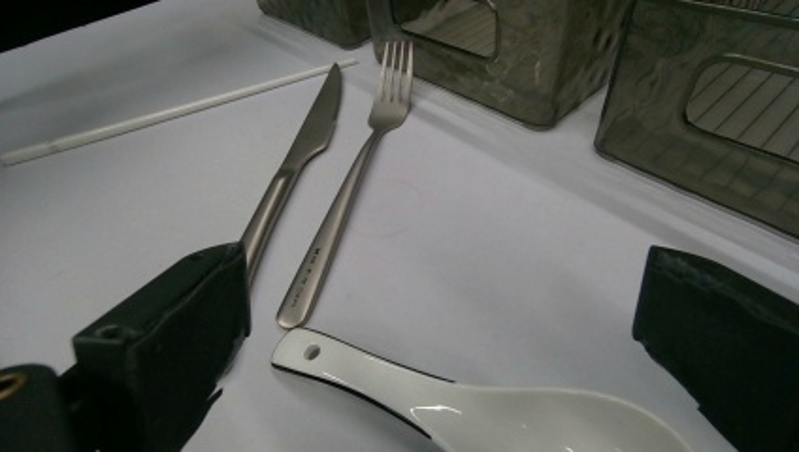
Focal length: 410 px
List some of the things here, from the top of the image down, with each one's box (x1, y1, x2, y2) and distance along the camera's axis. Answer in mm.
gray translucent plastic basket: [595, 0, 799, 237], 222 mm
gray translucent plastic basket: [367, 0, 629, 128], 202 mm
silver metal fork: [277, 41, 413, 328], 259 mm
silver metal knife: [241, 64, 341, 284], 247 mm
white ceramic spoon: [271, 328, 690, 452], 120 mm

